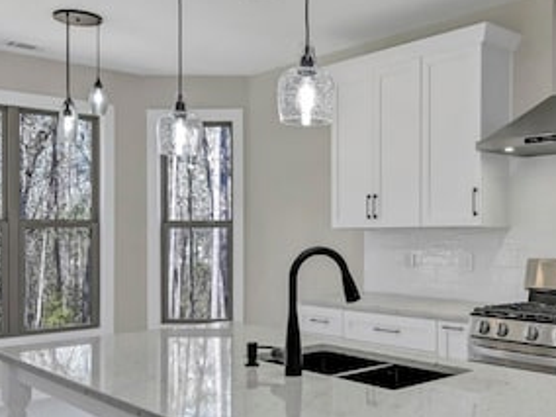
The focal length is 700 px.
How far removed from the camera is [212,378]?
208 cm

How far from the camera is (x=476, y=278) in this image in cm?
424

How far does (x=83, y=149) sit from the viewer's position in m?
6.05

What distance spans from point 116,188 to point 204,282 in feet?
3.51

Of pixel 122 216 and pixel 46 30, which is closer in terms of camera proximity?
pixel 46 30

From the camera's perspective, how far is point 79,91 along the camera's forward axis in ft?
19.7

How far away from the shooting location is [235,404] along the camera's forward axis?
70.0 inches

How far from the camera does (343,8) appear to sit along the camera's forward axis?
430 cm

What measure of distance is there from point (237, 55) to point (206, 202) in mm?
1356

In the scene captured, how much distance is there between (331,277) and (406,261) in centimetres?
93

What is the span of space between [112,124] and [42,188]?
763mm

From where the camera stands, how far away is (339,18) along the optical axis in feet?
14.8

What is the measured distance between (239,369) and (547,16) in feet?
9.21

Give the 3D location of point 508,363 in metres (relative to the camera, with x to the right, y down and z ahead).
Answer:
(1.12, 0.75, 3.27)

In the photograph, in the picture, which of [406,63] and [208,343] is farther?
[406,63]

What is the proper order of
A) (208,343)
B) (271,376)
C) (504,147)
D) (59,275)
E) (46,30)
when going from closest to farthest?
(271,376) < (208,343) < (504,147) < (46,30) < (59,275)

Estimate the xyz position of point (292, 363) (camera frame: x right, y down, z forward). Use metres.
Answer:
(0.05, 0.46, 2.08)

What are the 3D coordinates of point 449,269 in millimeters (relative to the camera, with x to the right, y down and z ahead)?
(1107, 392, 4421)

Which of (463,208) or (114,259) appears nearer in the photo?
(463,208)

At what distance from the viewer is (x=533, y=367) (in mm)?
3149

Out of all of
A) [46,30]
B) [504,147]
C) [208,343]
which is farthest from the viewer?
[46,30]

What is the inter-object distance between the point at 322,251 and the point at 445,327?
1905 mm

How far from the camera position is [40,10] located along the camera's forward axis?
14.9 ft
